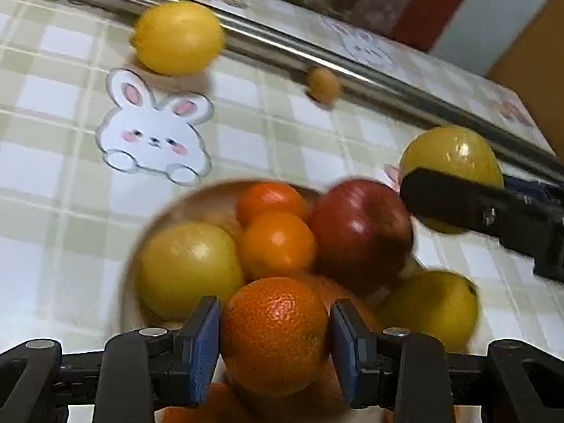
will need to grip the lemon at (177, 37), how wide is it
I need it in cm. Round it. Looks like 6 cm.
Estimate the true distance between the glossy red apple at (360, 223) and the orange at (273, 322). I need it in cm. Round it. Approximately 11 cm.
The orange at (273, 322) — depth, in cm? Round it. I'd estimate 13 cm.
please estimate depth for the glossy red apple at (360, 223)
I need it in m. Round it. 0.23 m from the camera.
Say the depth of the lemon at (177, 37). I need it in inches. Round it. Roughly 12 in from the viewpoint.
